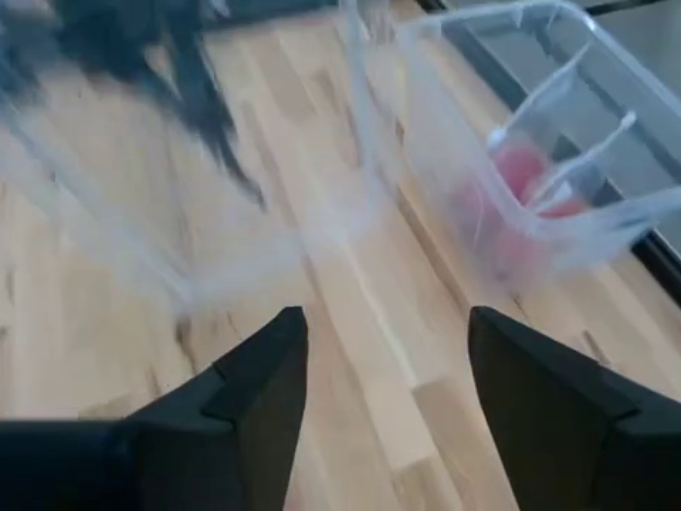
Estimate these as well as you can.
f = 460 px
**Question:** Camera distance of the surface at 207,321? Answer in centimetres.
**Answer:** 42.6 centimetres

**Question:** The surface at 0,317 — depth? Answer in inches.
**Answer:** 16.8 inches

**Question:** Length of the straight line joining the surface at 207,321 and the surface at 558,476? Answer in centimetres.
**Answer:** 39.0 centimetres

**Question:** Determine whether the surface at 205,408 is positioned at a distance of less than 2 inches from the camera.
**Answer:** no

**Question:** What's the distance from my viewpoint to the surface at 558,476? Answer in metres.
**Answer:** 0.070 metres

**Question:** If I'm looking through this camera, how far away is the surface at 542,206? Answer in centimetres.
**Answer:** 31.5 centimetres

